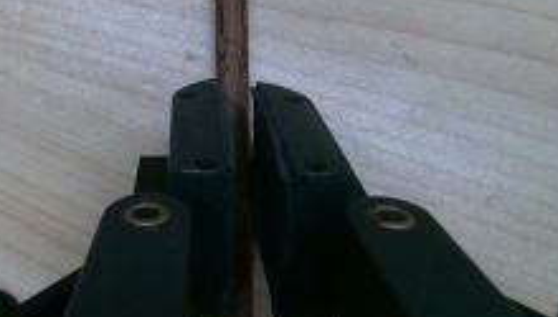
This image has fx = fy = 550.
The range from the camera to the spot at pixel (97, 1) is 11.6 cm.
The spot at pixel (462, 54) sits 13.0 cm from the camera.
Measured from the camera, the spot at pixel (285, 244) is 8.0 cm away.
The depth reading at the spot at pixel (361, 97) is 12.3 cm.
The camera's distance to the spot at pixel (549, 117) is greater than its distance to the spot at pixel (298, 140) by 4.7 cm.
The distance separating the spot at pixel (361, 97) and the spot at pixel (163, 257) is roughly 7.1 cm.
